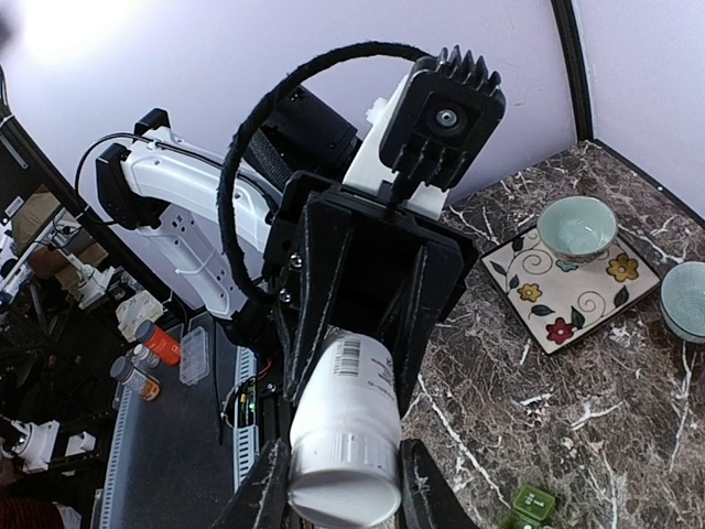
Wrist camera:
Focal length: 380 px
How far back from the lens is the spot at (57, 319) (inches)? 117.3 in
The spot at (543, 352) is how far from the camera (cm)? 41.8 cm
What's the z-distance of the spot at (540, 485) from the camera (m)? 0.328 m
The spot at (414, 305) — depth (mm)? 142 mm
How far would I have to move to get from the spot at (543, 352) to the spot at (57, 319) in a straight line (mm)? 4015 mm
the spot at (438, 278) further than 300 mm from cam no
